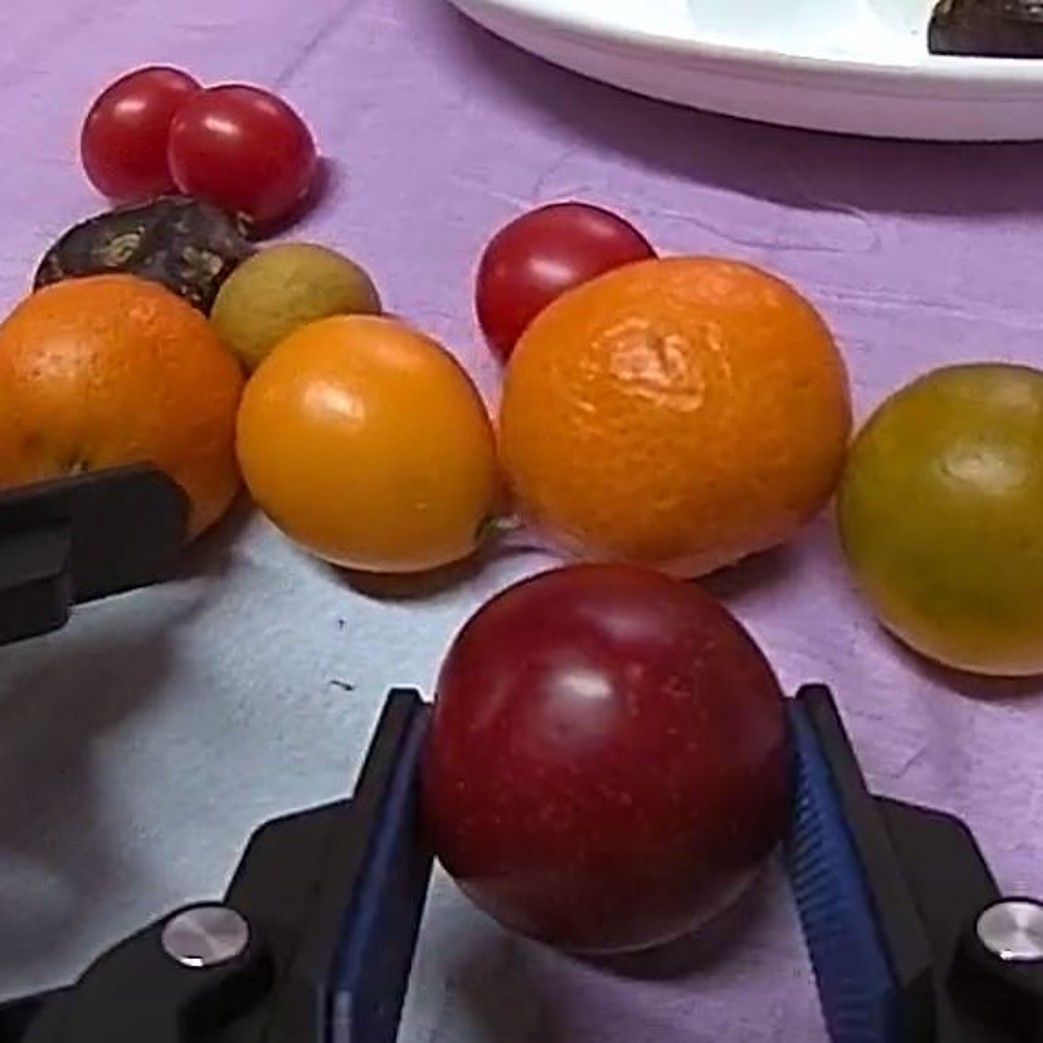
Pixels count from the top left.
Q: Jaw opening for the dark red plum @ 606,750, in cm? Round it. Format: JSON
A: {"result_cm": 4}
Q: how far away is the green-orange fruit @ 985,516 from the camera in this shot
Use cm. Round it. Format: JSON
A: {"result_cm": 12}
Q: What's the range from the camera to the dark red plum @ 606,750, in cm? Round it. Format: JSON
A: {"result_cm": 10}
